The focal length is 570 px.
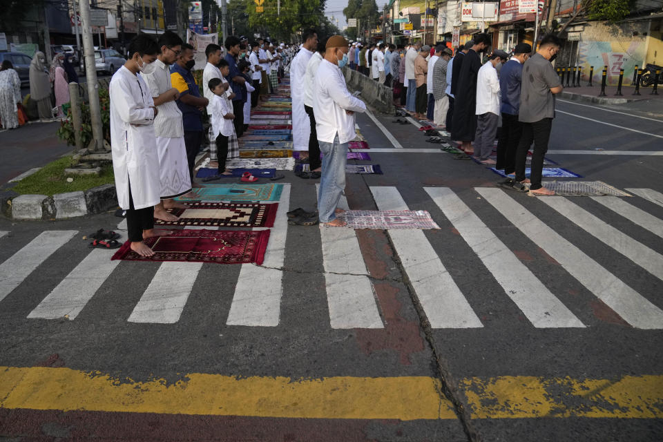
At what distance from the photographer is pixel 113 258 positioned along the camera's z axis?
516 centimetres

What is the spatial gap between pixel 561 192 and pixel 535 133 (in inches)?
36.6

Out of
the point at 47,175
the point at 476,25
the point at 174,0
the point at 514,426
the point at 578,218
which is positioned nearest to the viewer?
the point at 514,426

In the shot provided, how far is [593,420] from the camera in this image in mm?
2967

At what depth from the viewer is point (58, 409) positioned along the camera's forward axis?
303 cm

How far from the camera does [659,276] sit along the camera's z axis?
489 centimetres

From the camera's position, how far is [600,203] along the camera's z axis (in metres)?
7.15

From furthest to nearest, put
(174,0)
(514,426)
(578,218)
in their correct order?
(174,0), (578,218), (514,426)

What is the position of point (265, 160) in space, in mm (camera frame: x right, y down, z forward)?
(-1128, -1033, 9719)

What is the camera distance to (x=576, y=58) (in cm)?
2994

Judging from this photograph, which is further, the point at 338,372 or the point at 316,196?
the point at 316,196

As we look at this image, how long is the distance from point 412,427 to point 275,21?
62736 millimetres

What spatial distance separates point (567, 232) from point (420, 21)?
68.6 m

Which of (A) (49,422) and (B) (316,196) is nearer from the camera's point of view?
(A) (49,422)

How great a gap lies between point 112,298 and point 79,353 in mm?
836

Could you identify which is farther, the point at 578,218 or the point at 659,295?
the point at 578,218

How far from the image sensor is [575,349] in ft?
12.0

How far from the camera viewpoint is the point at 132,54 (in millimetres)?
4832

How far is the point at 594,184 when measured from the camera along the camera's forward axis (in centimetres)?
808

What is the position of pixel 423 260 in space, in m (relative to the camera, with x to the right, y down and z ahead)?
(0.84, 0.36, 5.21)

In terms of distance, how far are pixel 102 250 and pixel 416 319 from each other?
3133 millimetres

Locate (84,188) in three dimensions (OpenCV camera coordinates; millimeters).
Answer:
(-3151, -419, 7254)

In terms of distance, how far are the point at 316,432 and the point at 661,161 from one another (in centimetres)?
908
